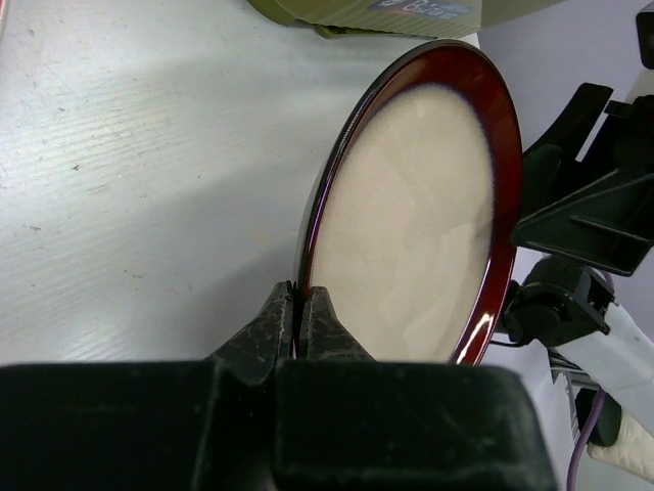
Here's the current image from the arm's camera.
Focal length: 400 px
How much distance separates the camera from point 117,127 in centimetres? Digits only.
22.7
Is the distance from the camera to point 529,134 greater than the distance to point 301,197?
yep
Need depth of point 511,146 from the camera. In centimetres, please. Digits only.
24.2
What's the as-the-crow-flies distance from point 529,134 to point 554,65 in centimetres? Digits only.
10.0
